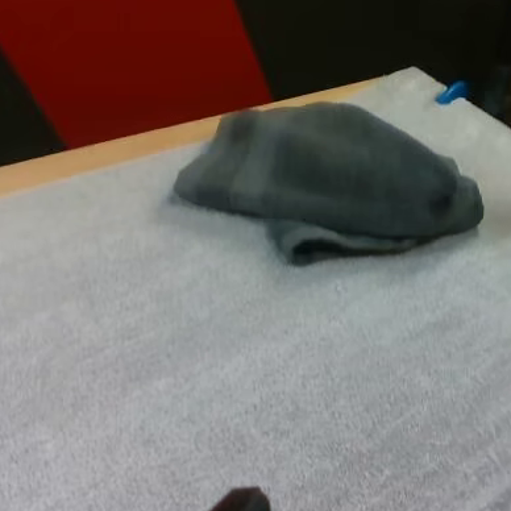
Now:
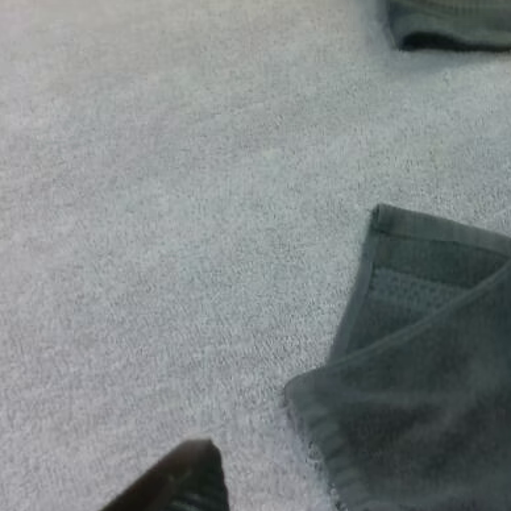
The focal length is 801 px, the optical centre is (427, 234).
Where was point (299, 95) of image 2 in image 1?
[192, 320]
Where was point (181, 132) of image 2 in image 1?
[69, 370]
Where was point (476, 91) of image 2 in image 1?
[366, 299]
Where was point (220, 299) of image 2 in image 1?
out of view
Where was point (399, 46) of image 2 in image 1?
[290, 261]
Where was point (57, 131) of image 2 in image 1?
out of view
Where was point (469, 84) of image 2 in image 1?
[360, 294]
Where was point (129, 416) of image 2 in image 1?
out of view
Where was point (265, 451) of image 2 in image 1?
out of view
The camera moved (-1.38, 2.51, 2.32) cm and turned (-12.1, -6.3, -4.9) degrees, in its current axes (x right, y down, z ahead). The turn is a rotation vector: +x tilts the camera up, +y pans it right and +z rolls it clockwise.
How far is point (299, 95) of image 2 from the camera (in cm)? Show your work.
In image 1: (192, 320)
Lens distortion: small
Without the rotation = (192, 320) rotated by (12.1, 6.3, 4.9) degrees = (286, 134)
Disparity in y = 134 - 95 = 39 px
Pixels from centre = 134 - 234 = -100 px
Depth = (focal length · move down - pixels from centre · move ahead) / disparity = (801 · 2.51 - (-100) · 2.32) / 39 = (2010.51 - (-232)) / 39 = 2242.51 / 39 = 57.5 cm
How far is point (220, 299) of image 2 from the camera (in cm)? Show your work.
In image 1: out of view, so can't triangulate
Depth by eye ≈ 47.4 cm
